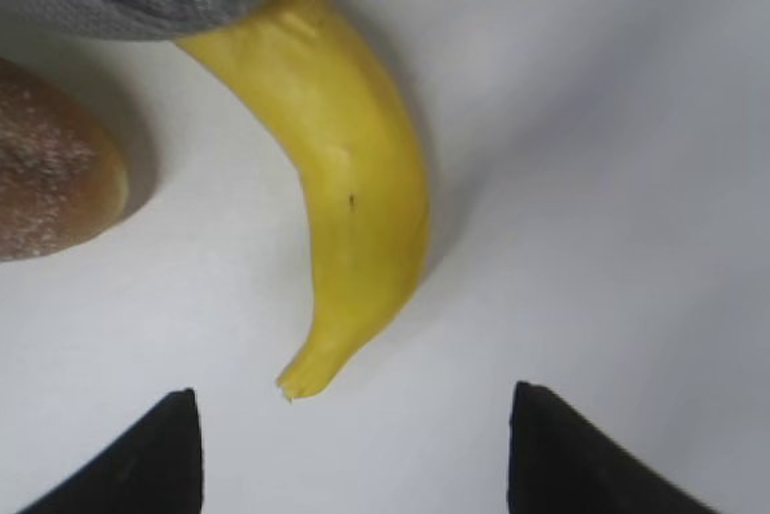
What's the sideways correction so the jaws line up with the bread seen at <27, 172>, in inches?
It comes to 3.2 in left.

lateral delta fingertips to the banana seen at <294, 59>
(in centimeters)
Should be 1.4 cm left.

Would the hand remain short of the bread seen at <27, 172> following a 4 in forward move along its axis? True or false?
False

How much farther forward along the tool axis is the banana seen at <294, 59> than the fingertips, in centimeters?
Approximately 8.0 cm.

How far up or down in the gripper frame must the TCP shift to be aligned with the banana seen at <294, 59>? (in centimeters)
Shift 5.9 cm up.

